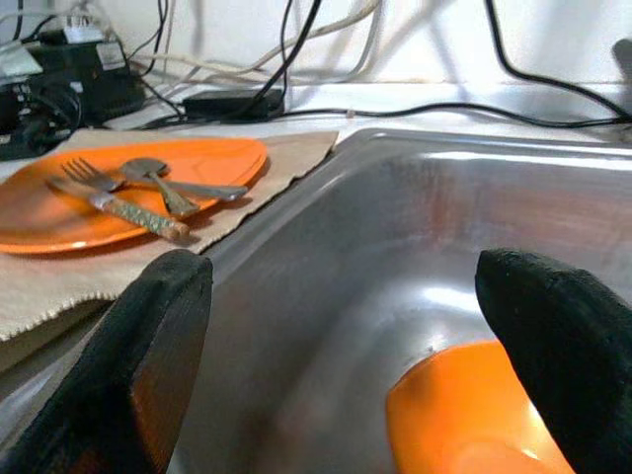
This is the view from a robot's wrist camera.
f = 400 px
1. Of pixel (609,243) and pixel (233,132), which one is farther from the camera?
Pixel (233,132).
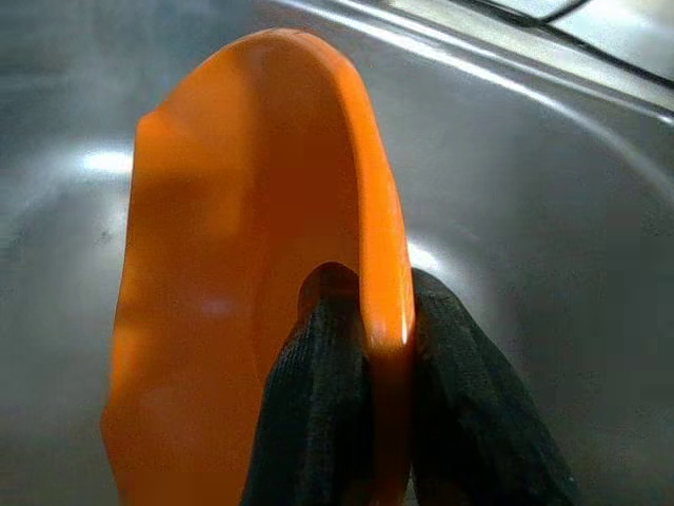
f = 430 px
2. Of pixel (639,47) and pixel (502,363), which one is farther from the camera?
Pixel (639,47).
